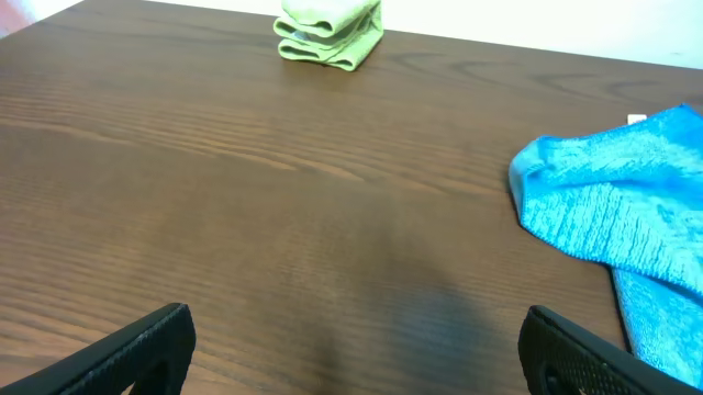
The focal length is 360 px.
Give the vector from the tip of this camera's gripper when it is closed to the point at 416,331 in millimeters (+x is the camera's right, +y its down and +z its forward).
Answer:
(41, 52, 133)

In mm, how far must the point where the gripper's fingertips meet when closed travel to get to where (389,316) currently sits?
147

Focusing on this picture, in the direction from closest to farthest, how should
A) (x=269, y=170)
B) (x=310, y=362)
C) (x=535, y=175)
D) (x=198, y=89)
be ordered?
(x=310, y=362) → (x=535, y=175) → (x=269, y=170) → (x=198, y=89)

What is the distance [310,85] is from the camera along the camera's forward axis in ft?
1.416

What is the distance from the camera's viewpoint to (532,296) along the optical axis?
0.820 ft

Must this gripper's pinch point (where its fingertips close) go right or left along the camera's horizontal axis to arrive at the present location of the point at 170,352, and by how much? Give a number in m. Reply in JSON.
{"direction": "left", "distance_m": 0.043}

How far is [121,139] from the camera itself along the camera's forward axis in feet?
1.125

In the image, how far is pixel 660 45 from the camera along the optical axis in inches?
20.67

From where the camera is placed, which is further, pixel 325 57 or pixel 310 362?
pixel 325 57

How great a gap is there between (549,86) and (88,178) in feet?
1.720

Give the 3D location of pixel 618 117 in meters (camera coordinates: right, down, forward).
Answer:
(0.312, -0.095, 0.417)

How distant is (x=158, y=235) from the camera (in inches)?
10.57

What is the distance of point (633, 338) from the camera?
22.7 centimetres

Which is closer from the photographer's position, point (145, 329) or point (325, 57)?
point (145, 329)

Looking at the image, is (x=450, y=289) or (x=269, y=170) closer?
(x=450, y=289)

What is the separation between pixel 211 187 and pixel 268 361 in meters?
0.160

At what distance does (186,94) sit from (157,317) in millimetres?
381

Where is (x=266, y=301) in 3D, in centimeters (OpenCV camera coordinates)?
(-5.9, 6.8, 23.7)

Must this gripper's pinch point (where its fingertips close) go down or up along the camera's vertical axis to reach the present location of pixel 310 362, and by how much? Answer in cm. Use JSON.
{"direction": "down", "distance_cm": 6.4}

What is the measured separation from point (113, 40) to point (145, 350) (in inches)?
22.15

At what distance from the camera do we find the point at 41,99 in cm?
38.2

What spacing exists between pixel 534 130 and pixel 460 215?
0.168m

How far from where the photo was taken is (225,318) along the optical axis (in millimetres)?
227

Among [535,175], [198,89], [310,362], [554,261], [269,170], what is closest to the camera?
[310,362]

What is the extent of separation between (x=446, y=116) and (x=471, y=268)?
0.651 feet

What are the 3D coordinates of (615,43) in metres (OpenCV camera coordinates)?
(0.394, -0.234, 0.532)

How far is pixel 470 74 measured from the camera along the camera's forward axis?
0.471m
